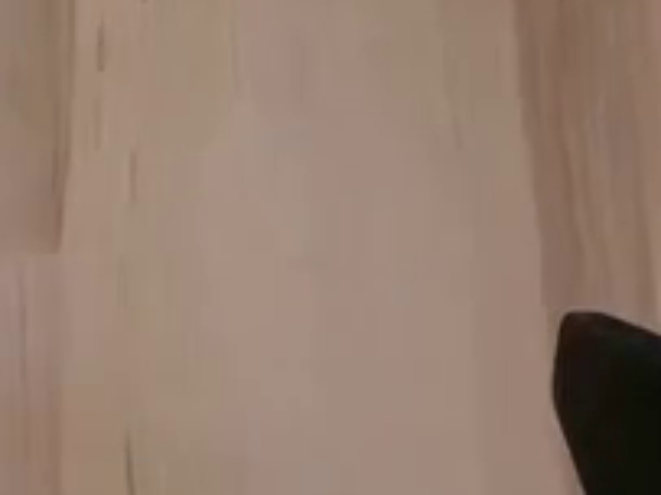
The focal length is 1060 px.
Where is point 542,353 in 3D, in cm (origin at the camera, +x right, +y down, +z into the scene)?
(4.6, 2.3, 25.3)

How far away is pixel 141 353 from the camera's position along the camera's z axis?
228 millimetres

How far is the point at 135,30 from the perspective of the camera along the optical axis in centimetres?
23.9

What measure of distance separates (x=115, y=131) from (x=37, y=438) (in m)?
0.069

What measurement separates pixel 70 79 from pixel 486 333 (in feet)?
0.364

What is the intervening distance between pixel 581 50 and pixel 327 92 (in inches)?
2.57

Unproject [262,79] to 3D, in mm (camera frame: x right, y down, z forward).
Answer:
(-16, -39, 245)

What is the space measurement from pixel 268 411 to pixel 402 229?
0.052 meters

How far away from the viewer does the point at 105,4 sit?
23.8 centimetres

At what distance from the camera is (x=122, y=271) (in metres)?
0.229

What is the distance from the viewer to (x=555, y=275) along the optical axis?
0.257 metres

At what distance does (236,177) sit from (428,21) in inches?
2.45

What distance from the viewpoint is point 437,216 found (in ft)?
0.825

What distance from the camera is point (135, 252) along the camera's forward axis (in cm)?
23.1

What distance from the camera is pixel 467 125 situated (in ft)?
0.843

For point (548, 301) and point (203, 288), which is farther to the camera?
point (548, 301)

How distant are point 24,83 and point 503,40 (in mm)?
116

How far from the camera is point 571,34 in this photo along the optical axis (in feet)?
0.880

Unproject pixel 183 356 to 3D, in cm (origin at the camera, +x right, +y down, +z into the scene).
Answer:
(-3.3, 2.4, 23.0)
